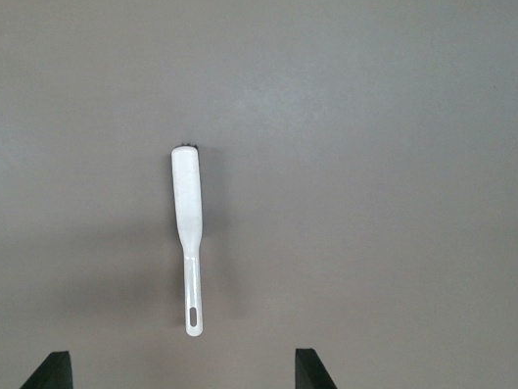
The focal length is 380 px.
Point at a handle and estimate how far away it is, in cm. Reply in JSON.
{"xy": [192, 263], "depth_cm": 57.9}
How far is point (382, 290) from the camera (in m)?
0.62
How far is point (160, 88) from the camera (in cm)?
57.7
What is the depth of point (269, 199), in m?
0.60
